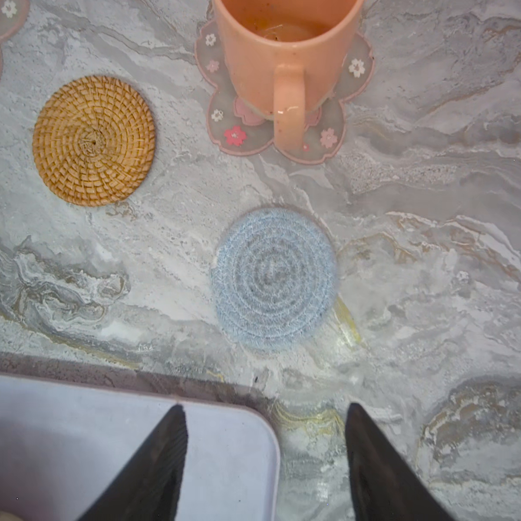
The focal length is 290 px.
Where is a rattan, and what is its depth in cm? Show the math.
Pixel: (94, 123)
Endpoints: (93, 76), (93, 206)
Size in the image = 206 - 76 = 130 px
Real size ≈ 10.7 cm
Distance = focal length · real size / size in the image = 290 · 10.7 / 130 = 23.9 cm
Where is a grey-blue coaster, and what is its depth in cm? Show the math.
Pixel: (274, 272)
Endpoints: (212, 284), (336, 270)
Size in the image = √((336 - 212)² + (284 - 270)²) = 125 px
Real size ≈ 10.3 cm
Distance = focal length · real size / size in the image = 290 · 10.3 / 125 = 23.9 cm
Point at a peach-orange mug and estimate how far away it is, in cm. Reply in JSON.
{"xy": [294, 84], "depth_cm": 16.6}
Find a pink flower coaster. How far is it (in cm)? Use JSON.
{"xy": [239, 129], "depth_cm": 25.2}
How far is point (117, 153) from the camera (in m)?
0.25
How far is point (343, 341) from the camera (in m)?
0.24
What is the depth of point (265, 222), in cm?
24.3
